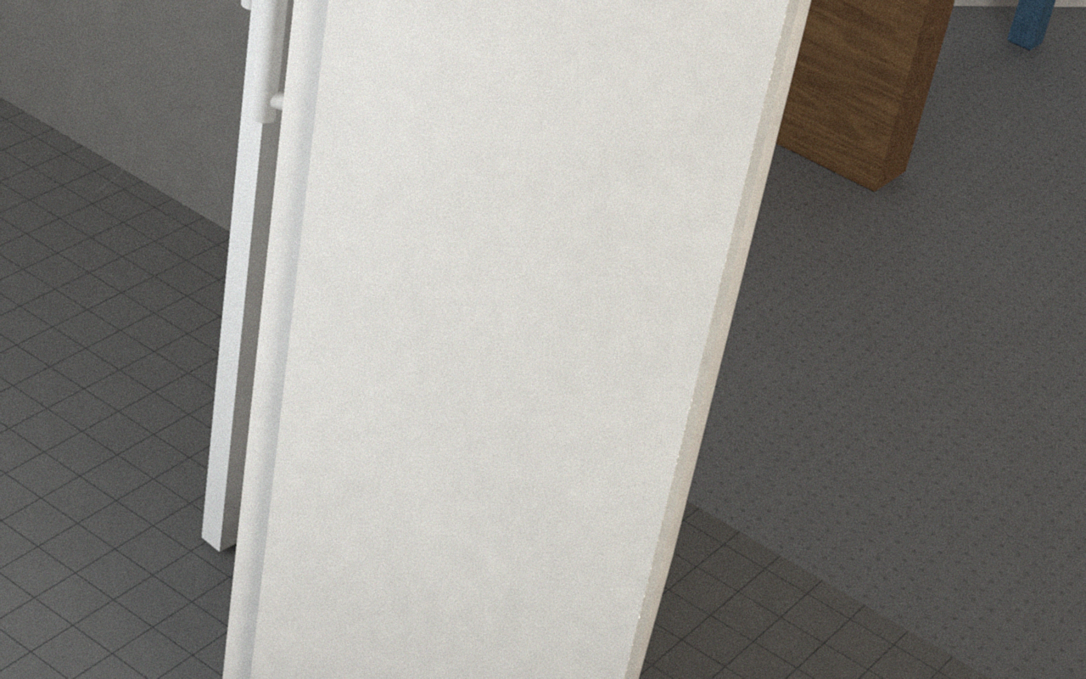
Prompt: camera-to-surface at (934, 353) minus camera-to-surface at (559, 486)?
Response: approx. 202.2 centimeters

Prompt: Tell me how far into the scene the surface at (313, 624) sits, measured from the camera.
Response: approx. 97.6 centimeters

Prompt: How far is the surface at (457, 429) from me, looking through this camera?
Response: approx. 90.3 centimeters

Prompt: How far is the surface at (1040, 62) from me, looking through this camera?
Response: approx. 368.7 centimeters

Prompt: Check whether the distance from the camera to the surface at (240, 202) exceeds 75 centimeters.
Response: yes

Prompt: What is the distance between the camera and the surface at (692, 310)?
Response: approx. 84.9 centimeters

Prompt: Estimate how far the surface at (1040, 62) lies from the surface at (934, 353) in the physical scene.
Response: approx. 94.0 centimeters

